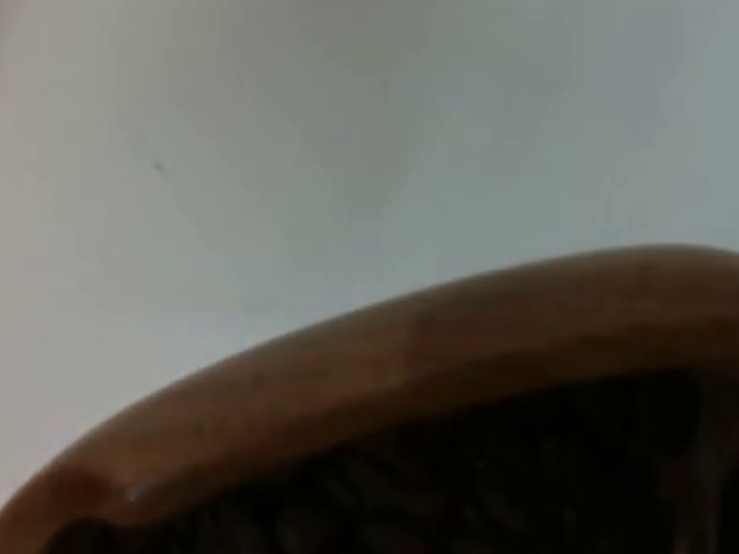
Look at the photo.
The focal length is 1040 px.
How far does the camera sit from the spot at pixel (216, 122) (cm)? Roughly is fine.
34cm.

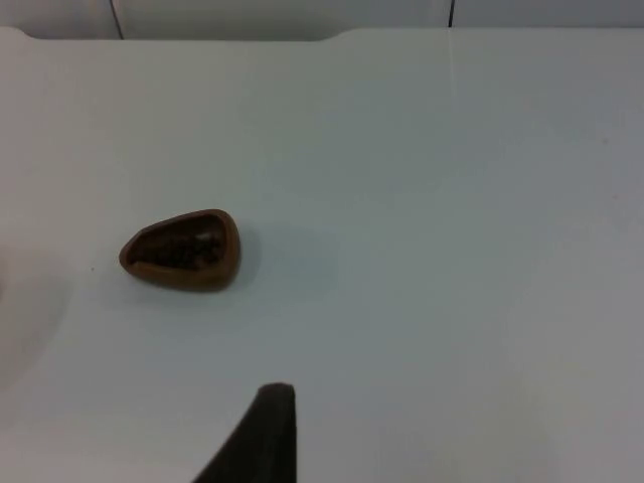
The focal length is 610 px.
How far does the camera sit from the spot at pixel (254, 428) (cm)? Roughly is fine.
10cm.

